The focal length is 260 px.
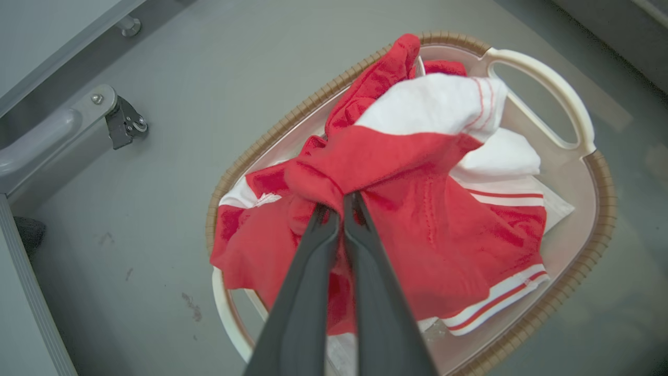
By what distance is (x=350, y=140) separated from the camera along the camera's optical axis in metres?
0.100

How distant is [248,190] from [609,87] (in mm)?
513

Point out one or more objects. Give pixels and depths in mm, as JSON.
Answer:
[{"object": "oval white brown-rimmed plastic basket", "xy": [606, 209], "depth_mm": 181}]

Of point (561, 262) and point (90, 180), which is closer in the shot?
point (561, 262)

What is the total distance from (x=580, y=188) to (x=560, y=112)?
0.709 ft

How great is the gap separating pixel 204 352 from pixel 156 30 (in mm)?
530

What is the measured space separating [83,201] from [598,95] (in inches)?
31.45

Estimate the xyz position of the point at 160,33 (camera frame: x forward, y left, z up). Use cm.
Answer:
(43.3, 30.7, 25.7)

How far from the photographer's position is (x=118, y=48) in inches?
17.16

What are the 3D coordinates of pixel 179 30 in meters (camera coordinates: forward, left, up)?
(0.431, 0.271, 0.261)

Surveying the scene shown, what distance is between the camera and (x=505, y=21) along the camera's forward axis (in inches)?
14.95

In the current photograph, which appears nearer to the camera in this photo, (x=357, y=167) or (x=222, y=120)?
(x=357, y=167)

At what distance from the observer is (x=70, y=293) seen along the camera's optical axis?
360 millimetres

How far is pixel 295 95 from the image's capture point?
1.270 ft

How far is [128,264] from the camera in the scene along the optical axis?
361mm

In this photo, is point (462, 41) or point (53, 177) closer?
point (462, 41)

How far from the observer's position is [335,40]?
39.9cm

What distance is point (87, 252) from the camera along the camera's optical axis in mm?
370
